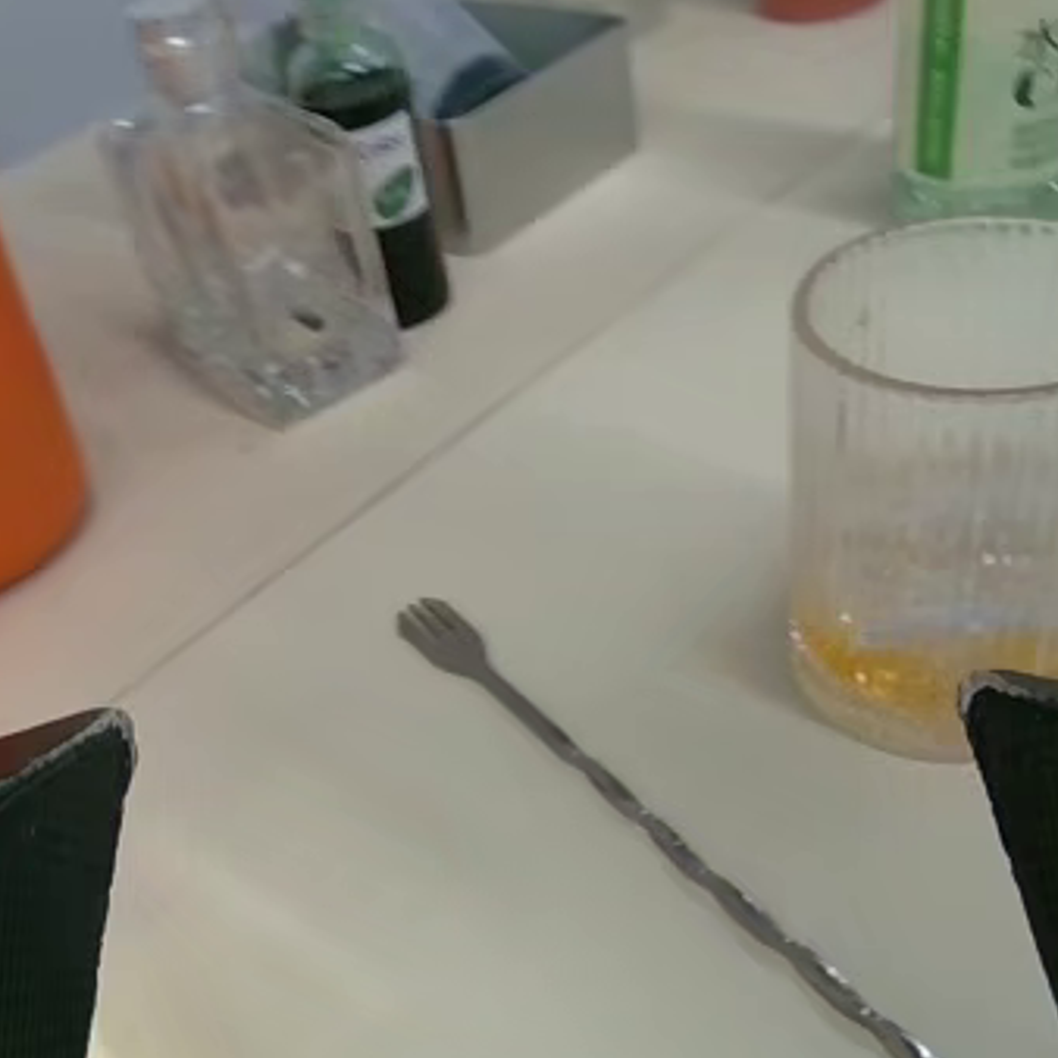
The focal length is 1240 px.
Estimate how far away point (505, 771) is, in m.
0.292
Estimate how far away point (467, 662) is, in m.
0.318
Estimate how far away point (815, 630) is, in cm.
27.2
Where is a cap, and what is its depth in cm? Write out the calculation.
Position in the image: (189, 48)
Edges: (142, 56), (233, 31)
Span in the image = sqrt((233 - 142)**2 + (56 - 31)**2) = 94 px
Actual span ~ 2.8 cm
Distance = focal length * actual span / span in the image = 1240 * 2.8 / 94 = 36.9 cm
